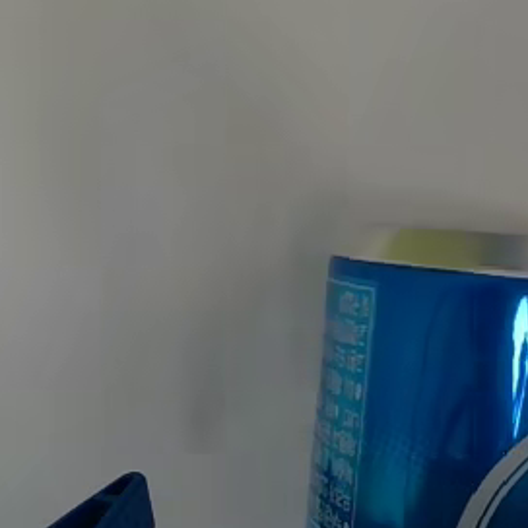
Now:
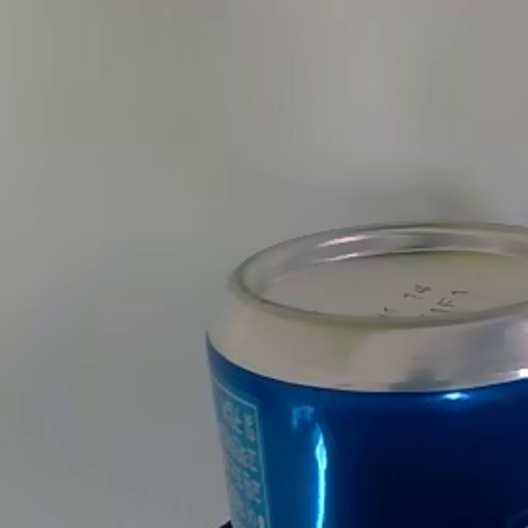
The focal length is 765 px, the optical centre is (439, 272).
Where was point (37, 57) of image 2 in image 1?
[106, 19]
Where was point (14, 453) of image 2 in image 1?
[63, 416]
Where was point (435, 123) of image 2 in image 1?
[495, 83]
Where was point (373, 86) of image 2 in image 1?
[434, 48]
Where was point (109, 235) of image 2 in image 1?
[170, 194]
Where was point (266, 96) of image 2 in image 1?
[330, 57]
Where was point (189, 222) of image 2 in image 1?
[250, 180]
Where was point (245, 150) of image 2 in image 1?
[308, 109]
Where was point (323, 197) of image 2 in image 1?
[384, 155]
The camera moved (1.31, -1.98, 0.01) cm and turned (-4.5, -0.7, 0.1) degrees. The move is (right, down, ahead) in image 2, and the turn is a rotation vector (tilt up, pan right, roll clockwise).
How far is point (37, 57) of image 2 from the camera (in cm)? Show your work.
Same point in image 1: (106, 19)
Lens distortion: small
Corrected for the turn = (106, 19) rotated by (4.5, 0.7, -0.1) degrees = (107, -47)
Shift in y = -47 - 57 = -104 px
Pixels from centre = -47 - 272 = -319 px
Depth = (focal length * move down - pixels from centre * move ahead) / shift = (765 * (-1.98) - (-319) * 0.01) / (-104) = (-1514.7 - (-3.19)) / (-104) = -1511.51 / (-104) = 14.5 cm
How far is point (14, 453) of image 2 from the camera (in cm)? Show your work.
Same point in image 1: (63, 416)
Lens distortion: small
Corrected for the turn = (63, 416) rotated by (4.5, 0.7, -0.1) degrees = (79, 355)
Shift in y = 355 - 453 = -98 px
Pixels from centre = 355 - 272 = 83 px
Depth = (focal length * move down - pixels from centre * move ahead) / shift = (765 * (-1.98) - 83 * 0.01) / (-98) = (-1514.7 - 0.83) / (-98) = -1515.53 / (-98) = 15.5 cm
